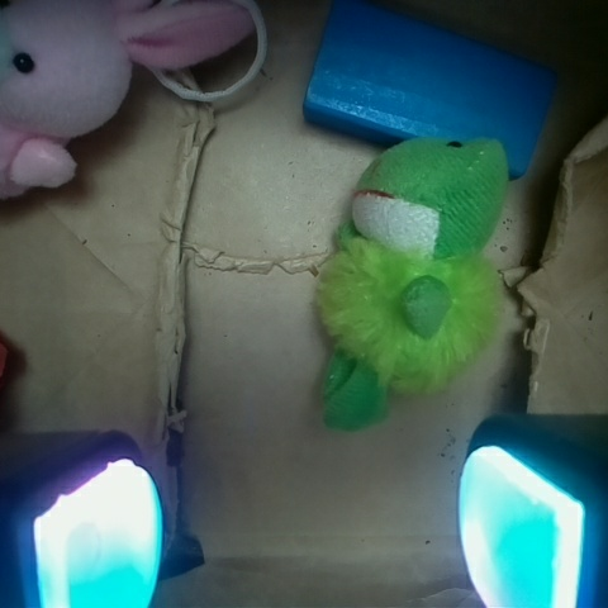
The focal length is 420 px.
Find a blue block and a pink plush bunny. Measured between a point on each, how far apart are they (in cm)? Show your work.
Blue block: pixel (427, 82), depth ≈ 10.6 cm
Pink plush bunny: pixel (24, 82), depth ≈ 8.1 cm
Gap in the image plane ≈ 9.1 cm
Depth gap = 10.6 - 8.1 = 2.5 cm
Straight-line distance = sqrt(gap in the image plane^2 + depth gap^2) = sqrt(9.1^2 + 2.5^2) = 9.4 cm
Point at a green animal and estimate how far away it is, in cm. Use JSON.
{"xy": [414, 284], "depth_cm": 8.6}
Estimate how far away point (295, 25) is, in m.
0.114
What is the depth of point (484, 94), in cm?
10.7
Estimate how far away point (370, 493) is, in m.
0.129
